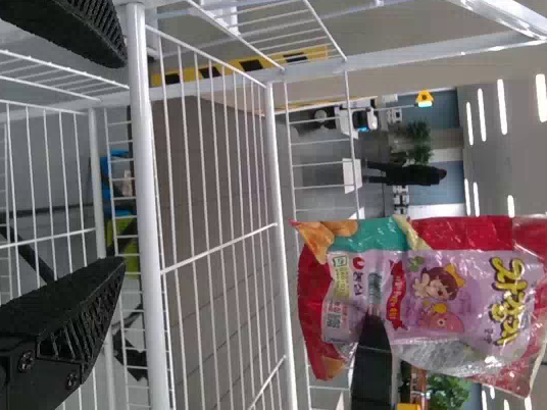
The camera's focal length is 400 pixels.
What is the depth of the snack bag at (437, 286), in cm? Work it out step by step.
Physical span ≈ 12.9 cm
Opposite edges: (437, 218), (439, 372)
Apparent span = √((439 − 437)² + (372 − 218)²) = 154 px
Distance = focal length × physical span / apparent span = 400 × 12.9 / 154 = 33.5 cm
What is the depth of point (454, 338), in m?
0.317
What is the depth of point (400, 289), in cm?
32.2
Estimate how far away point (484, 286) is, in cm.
30.4
